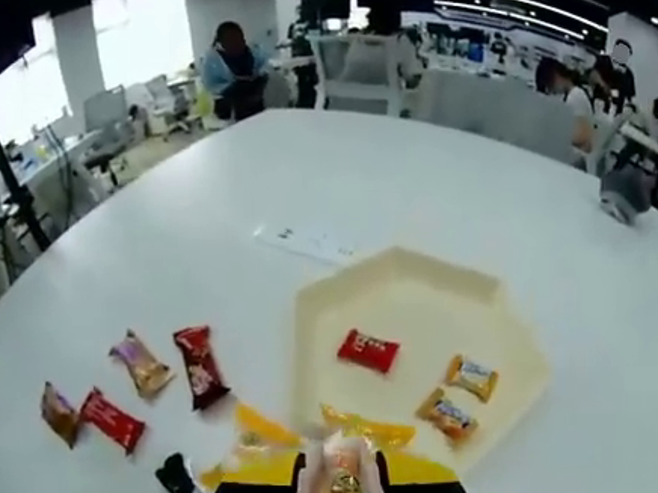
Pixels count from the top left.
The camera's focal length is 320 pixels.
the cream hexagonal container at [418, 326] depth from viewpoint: 27 centimeters.
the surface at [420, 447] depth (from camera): 19 centimeters.
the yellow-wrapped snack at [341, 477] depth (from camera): 11 centimeters.
